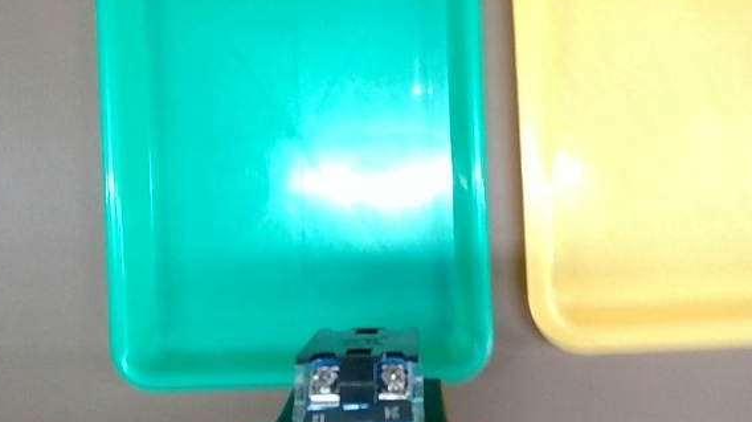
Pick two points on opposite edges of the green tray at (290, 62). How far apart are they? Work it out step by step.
Actual size ≈ 24.9 cm
Edges: (105, 148), (484, 134)
Apparent size = √((484 − 105)² + (148 − 134)²) = 379 px
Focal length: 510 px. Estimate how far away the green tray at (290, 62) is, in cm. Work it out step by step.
Depth = focal length × actual size ÷ apparent size = 510 × 24.9 ÷ 379 = 33.5 cm
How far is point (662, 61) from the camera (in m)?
0.355
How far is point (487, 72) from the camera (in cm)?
35.5
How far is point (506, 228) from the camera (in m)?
0.356
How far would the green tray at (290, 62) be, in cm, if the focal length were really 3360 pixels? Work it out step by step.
Depth = focal length × actual size ÷ apparent size = 3360 × 24.9 ÷ 379 = 220.7 cm
